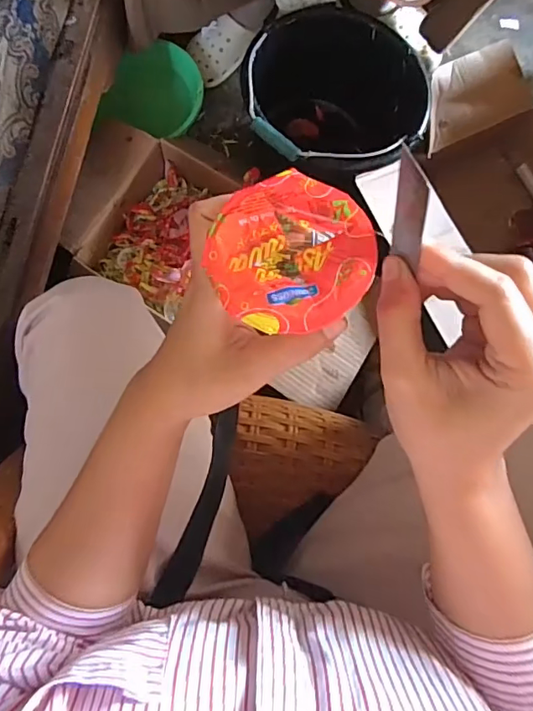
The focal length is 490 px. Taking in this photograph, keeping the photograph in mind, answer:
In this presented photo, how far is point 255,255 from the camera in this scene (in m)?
0.21

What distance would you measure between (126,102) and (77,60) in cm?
27.5

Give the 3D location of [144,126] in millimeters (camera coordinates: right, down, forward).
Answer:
(-229, -434, 838)

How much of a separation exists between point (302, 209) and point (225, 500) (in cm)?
32.5

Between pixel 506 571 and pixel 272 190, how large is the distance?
208 mm

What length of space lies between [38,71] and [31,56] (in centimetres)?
1.9

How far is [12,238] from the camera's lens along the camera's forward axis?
0.54 metres

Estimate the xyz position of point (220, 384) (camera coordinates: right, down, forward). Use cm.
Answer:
(-2.4, 1.0, 24.8)

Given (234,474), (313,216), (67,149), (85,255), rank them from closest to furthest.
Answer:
1. (313,216)
2. (234,474)
3. (67,149)
4. (85,255)

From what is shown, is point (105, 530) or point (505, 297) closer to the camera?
point (505, 297)

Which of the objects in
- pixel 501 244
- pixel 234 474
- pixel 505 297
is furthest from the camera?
pixel 501 244

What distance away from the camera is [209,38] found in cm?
83.2

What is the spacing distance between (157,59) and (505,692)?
0.91 meters

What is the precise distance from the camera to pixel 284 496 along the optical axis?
0.54 metres

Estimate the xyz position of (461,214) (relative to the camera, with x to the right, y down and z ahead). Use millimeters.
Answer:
(360, -277, 940)

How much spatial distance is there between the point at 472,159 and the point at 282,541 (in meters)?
0.73

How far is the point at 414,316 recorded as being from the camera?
8.65 inches

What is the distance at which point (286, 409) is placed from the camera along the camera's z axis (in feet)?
1.85

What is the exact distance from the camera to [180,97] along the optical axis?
822 mm

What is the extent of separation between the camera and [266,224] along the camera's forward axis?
0.22 metres

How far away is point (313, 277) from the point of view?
8.32 inches

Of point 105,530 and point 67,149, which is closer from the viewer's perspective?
point 105,530

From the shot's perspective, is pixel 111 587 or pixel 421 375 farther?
pixel 111 587
